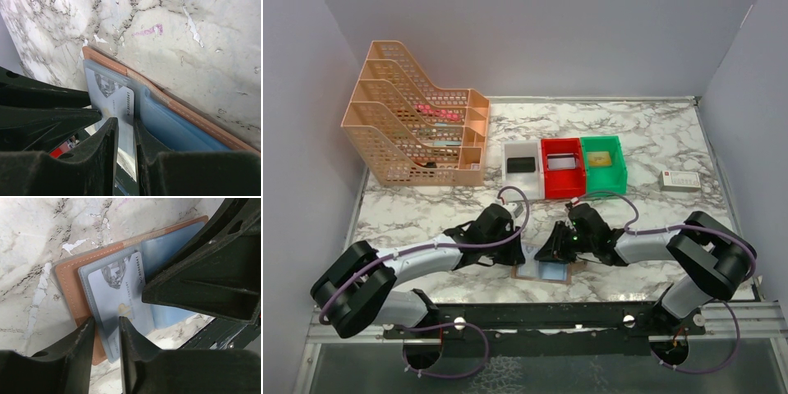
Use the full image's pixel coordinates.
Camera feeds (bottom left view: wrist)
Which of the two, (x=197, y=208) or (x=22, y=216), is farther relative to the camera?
(x=197, y=208)

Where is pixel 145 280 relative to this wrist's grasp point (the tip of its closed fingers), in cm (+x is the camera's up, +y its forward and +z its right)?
(3.5, 1.9, 3.2)

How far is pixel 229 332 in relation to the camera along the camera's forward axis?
1.006 feet

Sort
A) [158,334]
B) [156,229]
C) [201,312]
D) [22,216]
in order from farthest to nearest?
[158,334] → [156,229] → [201,312] → [22,216]

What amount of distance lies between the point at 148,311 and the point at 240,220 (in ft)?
0.339

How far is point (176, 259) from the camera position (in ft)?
0.496

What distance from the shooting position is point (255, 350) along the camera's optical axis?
395mm

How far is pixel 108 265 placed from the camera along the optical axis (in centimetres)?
14.0

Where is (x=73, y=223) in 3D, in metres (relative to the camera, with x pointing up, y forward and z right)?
(0.051, 0.122, -0.040)

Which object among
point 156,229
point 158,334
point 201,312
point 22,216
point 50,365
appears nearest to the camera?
point 50,365

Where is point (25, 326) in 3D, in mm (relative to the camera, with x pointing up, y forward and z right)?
(-23, 125, -78)

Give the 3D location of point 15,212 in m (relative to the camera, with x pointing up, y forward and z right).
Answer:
(0.051, 0.102, -0.070)

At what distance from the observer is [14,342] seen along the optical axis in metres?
0.124

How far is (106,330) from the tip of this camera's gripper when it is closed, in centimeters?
1.2

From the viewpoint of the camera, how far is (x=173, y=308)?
0.188 metres

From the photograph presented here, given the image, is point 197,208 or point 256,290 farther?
point 197,208

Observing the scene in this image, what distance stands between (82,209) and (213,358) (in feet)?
0.409

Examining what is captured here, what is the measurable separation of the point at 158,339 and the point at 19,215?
18.2cm

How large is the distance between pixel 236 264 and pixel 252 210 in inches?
1.31

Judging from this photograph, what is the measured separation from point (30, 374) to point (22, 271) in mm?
93

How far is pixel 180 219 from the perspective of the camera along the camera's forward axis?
0.174 metres

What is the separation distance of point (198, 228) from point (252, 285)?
0.286 ft

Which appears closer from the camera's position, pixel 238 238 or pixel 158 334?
pixel 238 238

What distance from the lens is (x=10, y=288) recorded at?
112 mm

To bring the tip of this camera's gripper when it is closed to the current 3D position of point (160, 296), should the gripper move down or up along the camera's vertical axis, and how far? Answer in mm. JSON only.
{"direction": "up", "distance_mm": 20}

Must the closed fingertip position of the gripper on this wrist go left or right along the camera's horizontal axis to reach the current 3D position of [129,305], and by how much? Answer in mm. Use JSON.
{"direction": "right", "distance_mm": 18}

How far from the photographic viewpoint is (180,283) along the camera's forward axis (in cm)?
13.7
